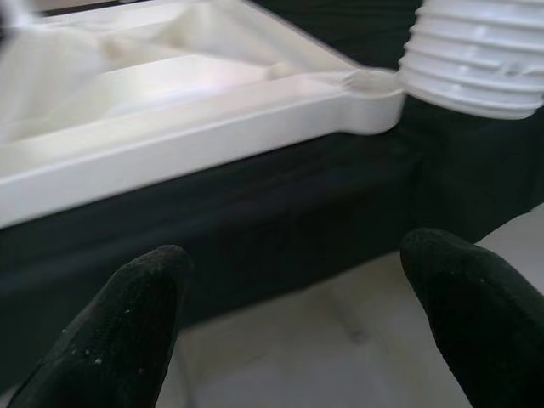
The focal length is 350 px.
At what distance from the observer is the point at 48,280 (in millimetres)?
202

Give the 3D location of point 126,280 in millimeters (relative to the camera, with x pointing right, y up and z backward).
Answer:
(-30, -16, -73)

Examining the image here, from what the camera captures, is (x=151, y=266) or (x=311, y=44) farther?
(x=311, y=44)

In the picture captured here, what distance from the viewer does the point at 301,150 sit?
0.885 ft

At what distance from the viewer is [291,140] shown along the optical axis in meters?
0.280

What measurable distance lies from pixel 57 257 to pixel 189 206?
8.1 centimetres

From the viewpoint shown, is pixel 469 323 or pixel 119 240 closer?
pixel 469 323

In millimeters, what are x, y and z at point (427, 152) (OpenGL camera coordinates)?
(122, 41, -272)

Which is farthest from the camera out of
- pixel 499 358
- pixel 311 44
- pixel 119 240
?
pixel 311 44

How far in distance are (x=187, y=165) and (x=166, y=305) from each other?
19.1 centimetres

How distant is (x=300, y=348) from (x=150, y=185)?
733mm

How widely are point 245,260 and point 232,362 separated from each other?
2.295ft

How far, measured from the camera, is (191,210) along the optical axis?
22.5 cm

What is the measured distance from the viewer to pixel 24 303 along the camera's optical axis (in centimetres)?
20.2

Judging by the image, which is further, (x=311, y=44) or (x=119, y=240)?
(x=311, y=44)

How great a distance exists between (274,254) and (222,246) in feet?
0.129

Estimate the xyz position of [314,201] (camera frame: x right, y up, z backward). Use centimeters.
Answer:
(2.9, 0.2, -24.1)

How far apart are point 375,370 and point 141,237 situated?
0.793 metres

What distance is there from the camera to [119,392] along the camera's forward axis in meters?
0.061

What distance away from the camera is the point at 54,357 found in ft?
0.187

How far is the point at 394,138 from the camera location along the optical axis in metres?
0.282

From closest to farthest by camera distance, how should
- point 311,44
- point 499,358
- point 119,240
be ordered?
point 499,358 < point 119,240 < point 311,44

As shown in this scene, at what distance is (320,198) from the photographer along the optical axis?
0.797 feet
